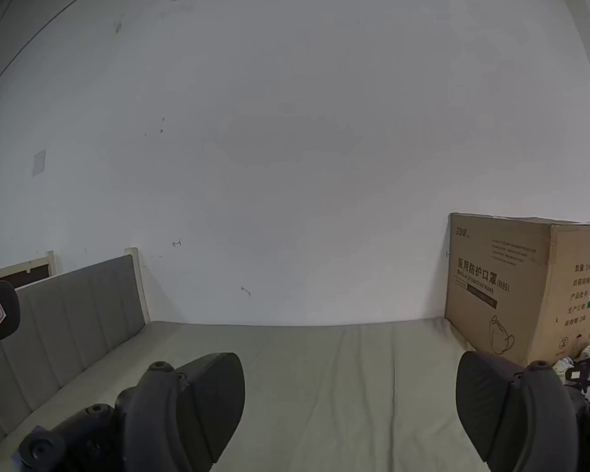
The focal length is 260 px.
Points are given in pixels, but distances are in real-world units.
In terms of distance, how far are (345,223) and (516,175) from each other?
0.905 meters

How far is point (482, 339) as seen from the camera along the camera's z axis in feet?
2.247

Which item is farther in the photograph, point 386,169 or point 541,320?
point 386,169

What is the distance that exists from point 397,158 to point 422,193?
187 millimetres

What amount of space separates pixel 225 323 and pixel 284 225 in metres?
0.550

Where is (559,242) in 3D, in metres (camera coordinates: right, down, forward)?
(0.633, 0.009, 0.391)

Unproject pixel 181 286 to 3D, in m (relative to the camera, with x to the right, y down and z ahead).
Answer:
(-0.561, 0.236, 1.177)

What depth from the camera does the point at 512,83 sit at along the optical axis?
0.846 metres

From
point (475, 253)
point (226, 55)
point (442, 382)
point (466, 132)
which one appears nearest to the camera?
point (442, 382)

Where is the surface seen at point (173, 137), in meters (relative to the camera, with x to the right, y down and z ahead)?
(-0.593, -0.459, 1.105)

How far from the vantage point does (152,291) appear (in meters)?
1.204

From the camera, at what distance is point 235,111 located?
3.468 feet

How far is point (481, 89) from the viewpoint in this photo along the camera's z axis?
887mm

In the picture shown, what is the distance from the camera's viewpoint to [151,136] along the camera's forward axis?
44.12 inches

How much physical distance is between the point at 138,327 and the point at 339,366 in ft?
3.244

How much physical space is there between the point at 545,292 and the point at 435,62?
1.098m

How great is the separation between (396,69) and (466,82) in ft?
1.191

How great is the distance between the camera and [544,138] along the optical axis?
0.850 metres

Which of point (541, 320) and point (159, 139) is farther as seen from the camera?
point (159, 139)

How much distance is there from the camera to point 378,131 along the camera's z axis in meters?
0.989

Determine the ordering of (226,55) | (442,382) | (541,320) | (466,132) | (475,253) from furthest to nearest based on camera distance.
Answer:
1. (226,55)
2. (466,132)
3. (475,253)
4. (442,382)
5. (541,320)

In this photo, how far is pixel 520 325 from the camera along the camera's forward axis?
492 millimetres

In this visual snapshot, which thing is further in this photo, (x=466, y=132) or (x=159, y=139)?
(x=159, y=139)
